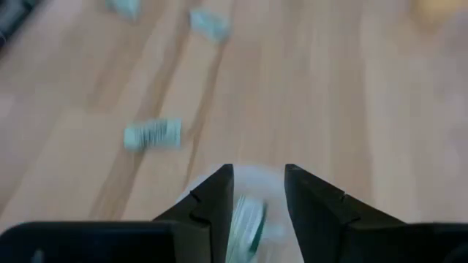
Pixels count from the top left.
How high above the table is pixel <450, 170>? 0.000 m
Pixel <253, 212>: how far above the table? 0.019 m
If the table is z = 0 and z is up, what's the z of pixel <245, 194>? 0.020 m
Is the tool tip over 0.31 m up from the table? no
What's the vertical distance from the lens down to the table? 0.237 m
